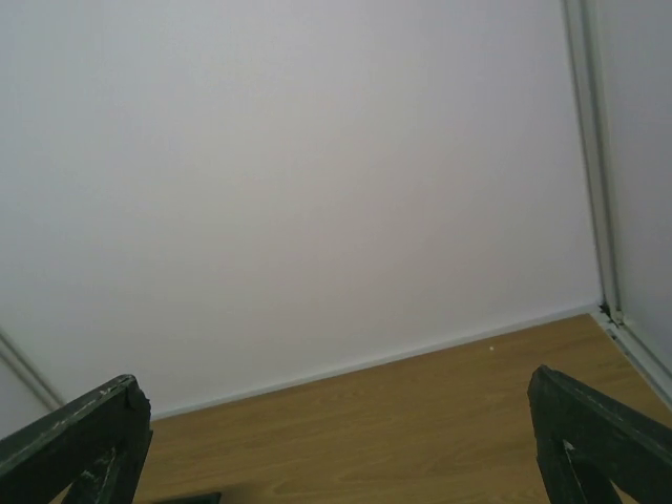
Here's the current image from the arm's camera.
In the actual world, the spot at (67,378) is how far from the spot at (547,116)?
108.6cm

In the actual world, the spot at (181,343) is how far from the spot at (110,314)?
15.1cm

Could you work out the distance between the spot at (246,212) and the spot at (263,320)?
22.7cm

How much extra distance from the camera does the spot at (181,343) have compared with the spot at (471,21)?
29.7cm

Assess if the spot at (547,116) is at a larger distance from the camera than the spot at (263,320).
no

Can you tell me whether the spot at (110,314) or the spot at (246,212) is closer to the camera?
the spot at (246,212)

What distance is the spot at (67,378) from the camera at?
91.7cm

